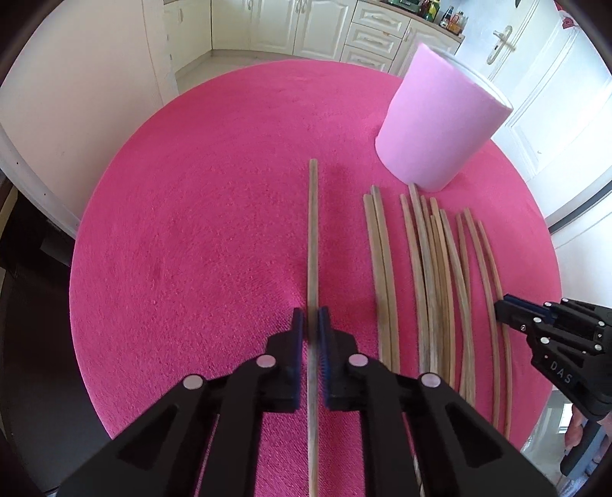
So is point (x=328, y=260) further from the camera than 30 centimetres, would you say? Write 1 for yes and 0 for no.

0

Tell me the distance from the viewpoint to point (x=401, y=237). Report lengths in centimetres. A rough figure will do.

It's about 16 centimetres away.

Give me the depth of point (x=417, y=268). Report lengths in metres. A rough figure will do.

About 0.15 metres from the camera.

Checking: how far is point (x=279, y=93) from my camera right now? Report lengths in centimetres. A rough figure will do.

The camera is 20 centimetres from point (x=279, y=93).

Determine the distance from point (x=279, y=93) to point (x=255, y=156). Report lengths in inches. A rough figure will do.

It's about 4 inches.

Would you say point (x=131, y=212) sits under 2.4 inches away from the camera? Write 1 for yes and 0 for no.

0

